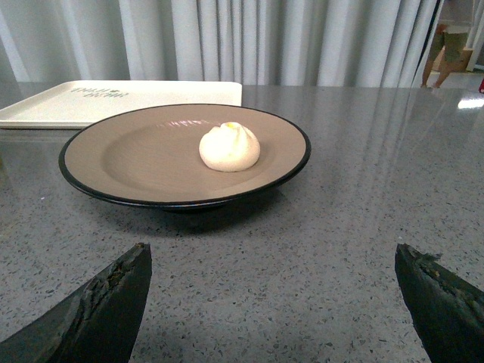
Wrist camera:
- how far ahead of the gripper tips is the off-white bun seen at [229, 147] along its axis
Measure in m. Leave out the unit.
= 0.173
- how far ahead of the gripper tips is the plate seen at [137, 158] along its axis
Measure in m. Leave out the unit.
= 0.196
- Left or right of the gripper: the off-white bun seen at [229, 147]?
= left
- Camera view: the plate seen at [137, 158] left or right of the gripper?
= left
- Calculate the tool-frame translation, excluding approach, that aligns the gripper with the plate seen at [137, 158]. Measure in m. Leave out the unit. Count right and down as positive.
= (-0.113, 0.057)
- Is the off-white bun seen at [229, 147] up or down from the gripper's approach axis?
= down
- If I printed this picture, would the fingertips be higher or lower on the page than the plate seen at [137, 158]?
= lower
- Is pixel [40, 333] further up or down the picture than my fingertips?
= down
